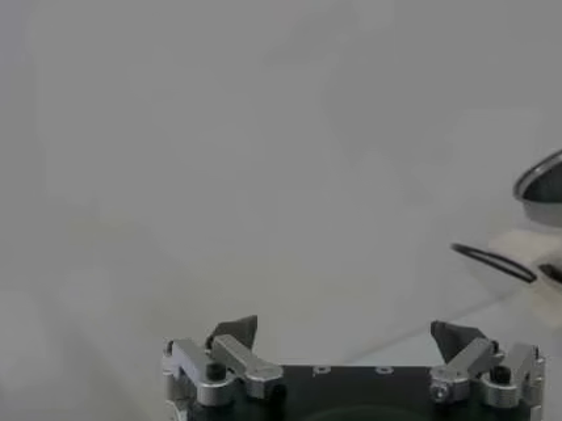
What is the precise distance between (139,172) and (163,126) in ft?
0.254

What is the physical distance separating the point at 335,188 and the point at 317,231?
7.2 centimetres

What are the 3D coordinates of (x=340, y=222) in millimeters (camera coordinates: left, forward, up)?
(-91, 651, -18)

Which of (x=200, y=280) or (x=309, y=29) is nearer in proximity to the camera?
(x=309, y=29)

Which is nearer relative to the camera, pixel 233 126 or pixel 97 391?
pixel 233 126

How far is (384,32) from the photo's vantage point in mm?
598

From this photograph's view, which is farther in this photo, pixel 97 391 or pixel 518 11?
pixel 97 391

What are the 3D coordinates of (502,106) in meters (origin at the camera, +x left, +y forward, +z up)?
(-0.321, 0.601, 0.151)

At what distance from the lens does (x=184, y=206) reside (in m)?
0.667

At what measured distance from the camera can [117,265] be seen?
69.3 cm

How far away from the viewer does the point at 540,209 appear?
1.107ft

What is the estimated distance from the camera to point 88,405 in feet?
2.441

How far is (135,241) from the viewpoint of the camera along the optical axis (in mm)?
684

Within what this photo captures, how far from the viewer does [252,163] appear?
0.646 meters

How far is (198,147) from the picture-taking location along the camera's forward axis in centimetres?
65.0

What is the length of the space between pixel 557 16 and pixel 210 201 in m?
0.561

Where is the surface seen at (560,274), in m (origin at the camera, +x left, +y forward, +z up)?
(-0.242, 0.351, -0.056)

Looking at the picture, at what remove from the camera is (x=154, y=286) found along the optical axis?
0.694 meters

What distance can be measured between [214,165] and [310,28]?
238 mm

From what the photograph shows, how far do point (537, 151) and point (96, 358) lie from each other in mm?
766

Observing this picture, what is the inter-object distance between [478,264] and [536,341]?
5.90 inches
